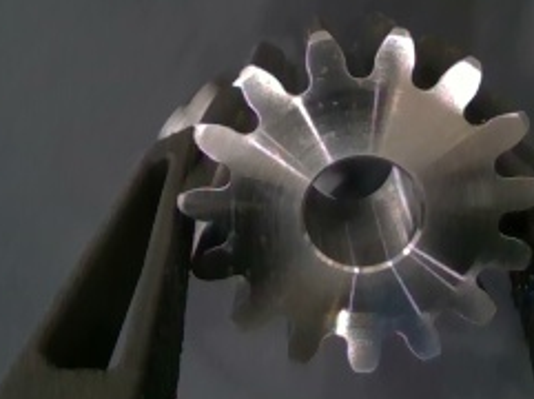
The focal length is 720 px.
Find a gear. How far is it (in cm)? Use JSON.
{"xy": [357, 209], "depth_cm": 11.1}
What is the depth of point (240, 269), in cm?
10.1
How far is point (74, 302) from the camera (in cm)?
8.3
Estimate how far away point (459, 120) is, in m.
0.097
